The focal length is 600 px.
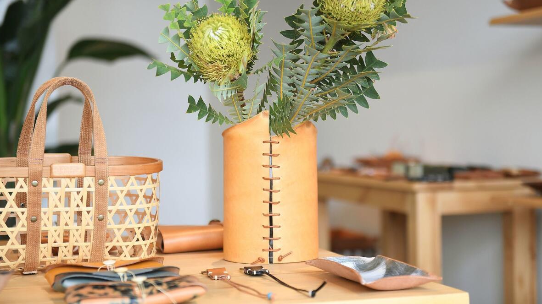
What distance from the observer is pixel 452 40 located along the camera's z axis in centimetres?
269

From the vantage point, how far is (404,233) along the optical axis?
2.94m

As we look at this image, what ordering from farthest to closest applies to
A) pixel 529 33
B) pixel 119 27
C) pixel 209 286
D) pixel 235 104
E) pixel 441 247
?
pixel 119 27 > pixel 441 247 > pixel 529 33 > pixel 235 104 > pixel 209 286

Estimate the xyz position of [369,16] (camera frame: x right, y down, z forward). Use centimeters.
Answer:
(13, -18, 78)

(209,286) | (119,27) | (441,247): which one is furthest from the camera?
(119,27)

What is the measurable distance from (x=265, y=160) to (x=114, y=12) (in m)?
3.07

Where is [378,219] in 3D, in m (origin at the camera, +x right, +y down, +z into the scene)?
(0.60, 0.38, 3.34)

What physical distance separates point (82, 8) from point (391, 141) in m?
1.99

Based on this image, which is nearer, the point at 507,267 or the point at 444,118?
the point at 507,267

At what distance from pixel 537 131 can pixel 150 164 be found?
183 centimetres

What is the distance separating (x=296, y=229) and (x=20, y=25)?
5.89 feet

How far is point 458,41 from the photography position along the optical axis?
265cm

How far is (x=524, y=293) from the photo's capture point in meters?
2.25

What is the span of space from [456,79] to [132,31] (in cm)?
204

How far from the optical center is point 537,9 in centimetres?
194

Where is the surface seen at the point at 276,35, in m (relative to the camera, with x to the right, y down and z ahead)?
(0.03, -0.52, 2.64)

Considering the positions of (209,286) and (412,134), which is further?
(412,134)

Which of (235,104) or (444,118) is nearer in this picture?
(235,104)

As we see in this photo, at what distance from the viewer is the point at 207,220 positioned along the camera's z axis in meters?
3.95

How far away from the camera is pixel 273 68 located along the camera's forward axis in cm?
86

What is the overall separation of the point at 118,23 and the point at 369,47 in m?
3.15

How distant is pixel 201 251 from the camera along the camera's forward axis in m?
1.02

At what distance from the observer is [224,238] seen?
0.94 m
